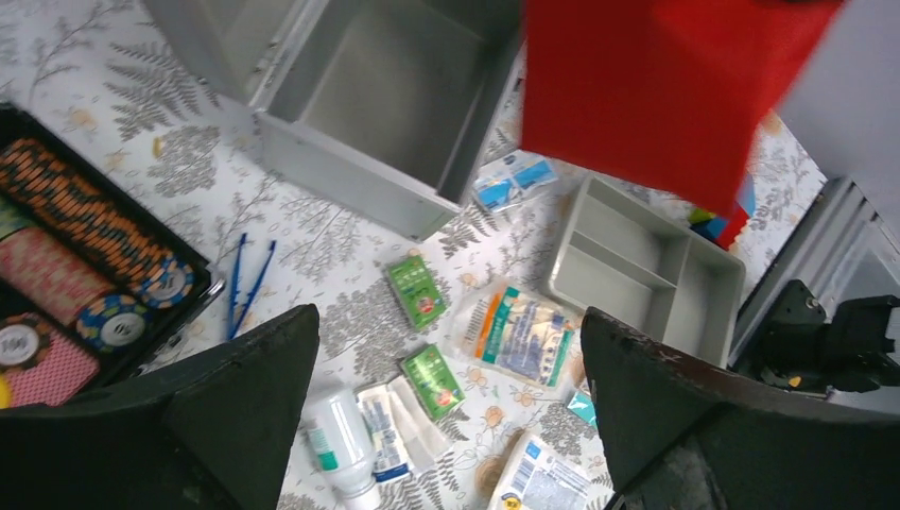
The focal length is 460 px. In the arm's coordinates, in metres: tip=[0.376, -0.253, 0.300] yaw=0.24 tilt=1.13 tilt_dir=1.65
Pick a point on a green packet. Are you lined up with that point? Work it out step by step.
Green packet: at (426, 369)
Where the gripper would land, going straight down: (350, 348)
Offset right in the picture ≈ 0.067 m
Offset up in the picture ≈ -0.018 m
Picture right, in the arm's axes = (cos(yaw), sin(yaw)) = (cos(0.24), sin(0.24)) = (0.971, 0.238)
Picture up, in the arm's axes = (-sin(yaw), cos(yaw)) = (-0.238, 0.971)
Move = offset right × picture right + offset up × picture up = 0.067 × (0.971, 0.238) + (-0.018) × (-0.238, 0.971) = (0.069, -0.002) m
Target = tip + move = (0.376, -0.253) + (0.069, -0.002) = (0.445, -0.255) m
Length of the move = √(0.069² + (-0.002)²) = 0.069 m
Lined up (within 0.02 m)? 0.069 ≥ 0.02, so no
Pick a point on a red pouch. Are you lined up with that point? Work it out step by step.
Red pouch: at (660, 74)
Where the gripper would land, going straight down: (350, 348)
Offset right in the picture ≈ 0.088 m
Offset up in the picture ≈ 0.100 m
Picture right, in the arm's axes = (cos(yaw), sin(yaw)) = (cos(0.24), sin(0.24)) = (0.971, 0.238)
Picture up, in the arm's axes = (-sin(yaw), cos(yaw)) = (-0.238, 0.971)
Move = offset right × picture right + offset up × picture up = 0.088 × (0.971, 0.238) + 0.100 × (-0.238, 0.971) = (0.062, 0.118) m
Target = tip + move = (0.376, -0.253) + (0.062, 0.118) = (0.438, -0.135) m
Length of the move = √(0.062² + 0.118²) = 0.133 m
Lined up (within 0.02 m)? 0.133 ≥ 0.02, so no
